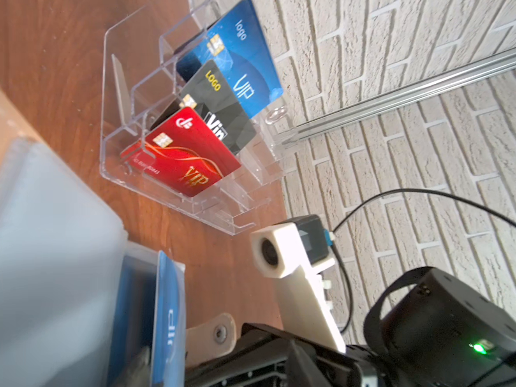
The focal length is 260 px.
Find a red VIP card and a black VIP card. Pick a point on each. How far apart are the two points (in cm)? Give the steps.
Red VIP card: pixel (189, 159), depth ≈ 19.3 cm
Black VIP card: pixel (208, 95), depth ≈ 17.8 cm
Difference across the image ≈ 4.1 cm
Depth difference = 19.3 − 17.8 = 1.5 cm
Distance = √(difference across the image² + depth difference²) = √(4.1² + 1.5²) = 4.4 cm
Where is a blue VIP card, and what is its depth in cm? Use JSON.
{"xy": [233, 44], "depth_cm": 17.8}
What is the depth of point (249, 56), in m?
0.189
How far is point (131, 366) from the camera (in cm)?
8.3
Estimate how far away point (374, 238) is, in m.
0.688
